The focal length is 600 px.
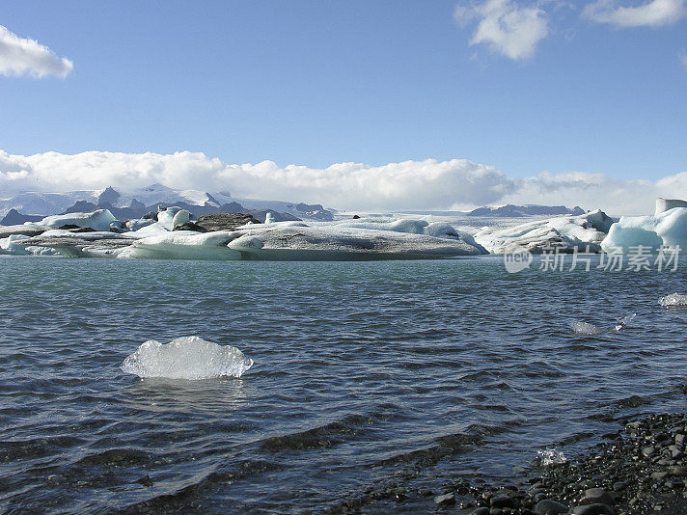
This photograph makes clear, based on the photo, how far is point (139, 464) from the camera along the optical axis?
15.2 feet

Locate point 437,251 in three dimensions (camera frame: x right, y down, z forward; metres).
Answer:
(6.71, -0.44, 43.11)

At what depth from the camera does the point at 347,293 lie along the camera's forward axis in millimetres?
18678

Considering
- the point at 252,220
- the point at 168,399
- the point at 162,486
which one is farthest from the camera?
the point at 252,220

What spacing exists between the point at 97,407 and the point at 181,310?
851 cm

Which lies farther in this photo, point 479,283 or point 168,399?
point 479,283

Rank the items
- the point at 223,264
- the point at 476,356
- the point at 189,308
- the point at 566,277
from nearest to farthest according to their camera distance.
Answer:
the point at 476,356 → the point at 189,308 → the point at 566,277 → the point at 223,264

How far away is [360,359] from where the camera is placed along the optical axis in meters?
8.51

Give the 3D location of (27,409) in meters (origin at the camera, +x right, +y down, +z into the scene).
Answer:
(-3.13, 1.51, 5.90)

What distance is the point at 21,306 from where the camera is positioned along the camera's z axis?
14956 millimetres

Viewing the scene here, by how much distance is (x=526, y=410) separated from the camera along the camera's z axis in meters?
6.12

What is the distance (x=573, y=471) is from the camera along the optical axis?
4.53 metres

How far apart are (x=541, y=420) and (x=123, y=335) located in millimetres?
7416

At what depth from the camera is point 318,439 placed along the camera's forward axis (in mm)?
5212

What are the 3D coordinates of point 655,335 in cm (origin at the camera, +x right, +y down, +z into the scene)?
(559, 139, 1090)

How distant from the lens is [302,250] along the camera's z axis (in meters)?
40.3

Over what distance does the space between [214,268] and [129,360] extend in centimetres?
2793

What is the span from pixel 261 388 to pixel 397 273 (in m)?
23.6

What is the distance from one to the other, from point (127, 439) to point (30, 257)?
54858mm

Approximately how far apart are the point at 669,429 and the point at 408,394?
2.50 metres

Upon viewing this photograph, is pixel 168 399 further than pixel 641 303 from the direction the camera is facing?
No

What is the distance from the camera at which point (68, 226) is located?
67.4 metres

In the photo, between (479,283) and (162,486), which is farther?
(479,283)
